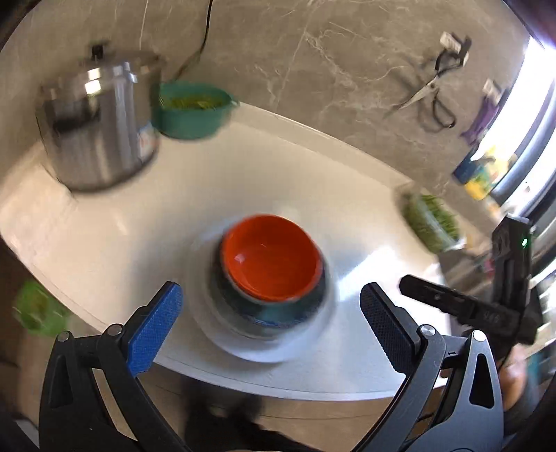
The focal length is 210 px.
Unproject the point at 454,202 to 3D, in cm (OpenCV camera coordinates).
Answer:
(66.1, -10.2, 58.4)

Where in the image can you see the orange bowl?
(271, 266)

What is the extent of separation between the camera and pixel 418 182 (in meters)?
0.564

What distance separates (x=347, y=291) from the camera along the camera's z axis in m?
0.333

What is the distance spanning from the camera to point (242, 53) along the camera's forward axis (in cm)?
38.3

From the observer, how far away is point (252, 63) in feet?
1.326

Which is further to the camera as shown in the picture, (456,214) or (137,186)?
(456,214)

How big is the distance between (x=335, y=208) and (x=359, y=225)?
0.207 ft

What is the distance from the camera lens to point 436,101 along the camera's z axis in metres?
0.367

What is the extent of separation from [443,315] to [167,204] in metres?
0.627

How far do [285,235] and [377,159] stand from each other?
47.8cm

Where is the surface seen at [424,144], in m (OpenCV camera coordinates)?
(0.427, -0.243, 0.471)

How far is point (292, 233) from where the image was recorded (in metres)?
0.216

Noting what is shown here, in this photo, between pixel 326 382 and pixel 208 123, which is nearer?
pixel 326 382

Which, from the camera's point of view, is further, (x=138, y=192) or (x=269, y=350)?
(x=138, y=192)

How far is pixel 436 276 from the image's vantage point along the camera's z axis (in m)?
0.437

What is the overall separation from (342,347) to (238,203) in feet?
0.940

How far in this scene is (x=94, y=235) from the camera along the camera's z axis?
0.249m
